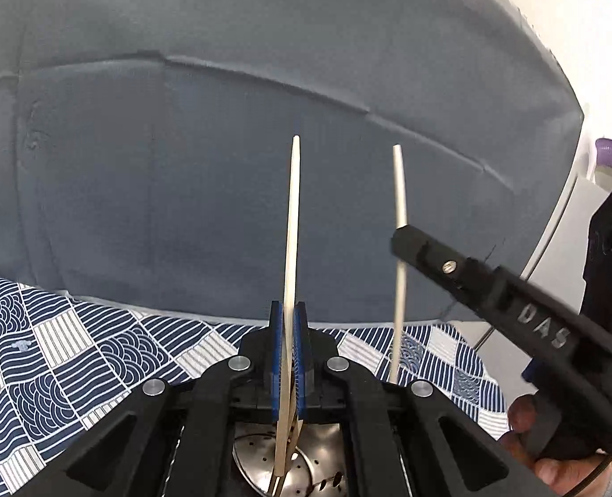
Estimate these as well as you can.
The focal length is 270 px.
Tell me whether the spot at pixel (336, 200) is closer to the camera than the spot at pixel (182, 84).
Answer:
no
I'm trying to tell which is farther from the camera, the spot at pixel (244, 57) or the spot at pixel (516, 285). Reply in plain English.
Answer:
Seen from the camera, of the spot at pixel (244, 57) and the spot at pixel (516, 285) the further one is the spot at pixel (244, 57).
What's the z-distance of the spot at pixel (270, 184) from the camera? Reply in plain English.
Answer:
The spot at pixel (270, 184) sits 27.4 cm from the camera.
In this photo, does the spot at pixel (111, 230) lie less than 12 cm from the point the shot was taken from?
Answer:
no
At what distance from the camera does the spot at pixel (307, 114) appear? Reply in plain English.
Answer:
Seen from the camera, the spot at pixel (307, 114) lies at a depth of 24.1 cm.
